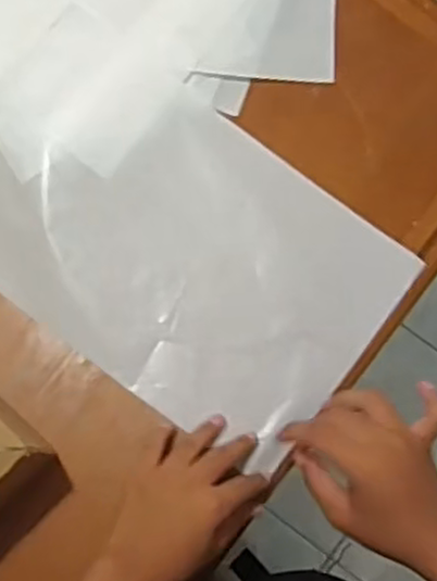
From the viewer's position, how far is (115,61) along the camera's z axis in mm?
632

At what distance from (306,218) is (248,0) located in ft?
0.586

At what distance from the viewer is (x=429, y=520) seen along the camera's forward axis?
0.466 meters

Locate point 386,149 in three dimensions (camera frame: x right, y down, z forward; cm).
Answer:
(13.1, -10.8, 63.0)

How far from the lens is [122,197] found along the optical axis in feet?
2.024

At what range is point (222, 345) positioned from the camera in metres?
0.597

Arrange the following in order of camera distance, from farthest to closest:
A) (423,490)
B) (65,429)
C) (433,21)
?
(433,21), (65,429), (423,490)

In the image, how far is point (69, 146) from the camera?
0.618m

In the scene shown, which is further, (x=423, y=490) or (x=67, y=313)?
(x=67, y=313)

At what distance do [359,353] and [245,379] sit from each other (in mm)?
89

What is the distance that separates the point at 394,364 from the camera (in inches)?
55.00

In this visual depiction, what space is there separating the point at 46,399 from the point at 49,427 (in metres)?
0.022

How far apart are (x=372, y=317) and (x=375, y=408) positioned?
115 mm

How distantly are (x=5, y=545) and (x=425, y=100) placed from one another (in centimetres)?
47.1

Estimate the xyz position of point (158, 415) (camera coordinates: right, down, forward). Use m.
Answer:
(-0.045, 0.094, 0.575)

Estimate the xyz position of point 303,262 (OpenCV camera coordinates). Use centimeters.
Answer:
(6.5, -2.0, 60.5)

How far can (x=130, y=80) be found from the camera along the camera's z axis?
63.1 centimetres

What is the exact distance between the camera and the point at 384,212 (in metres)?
0.620

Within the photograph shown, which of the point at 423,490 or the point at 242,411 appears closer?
the point at 423,490

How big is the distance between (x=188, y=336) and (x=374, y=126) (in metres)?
0.220

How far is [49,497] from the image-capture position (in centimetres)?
56.5

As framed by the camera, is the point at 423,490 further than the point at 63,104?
No

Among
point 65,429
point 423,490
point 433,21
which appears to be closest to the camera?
point 423,490
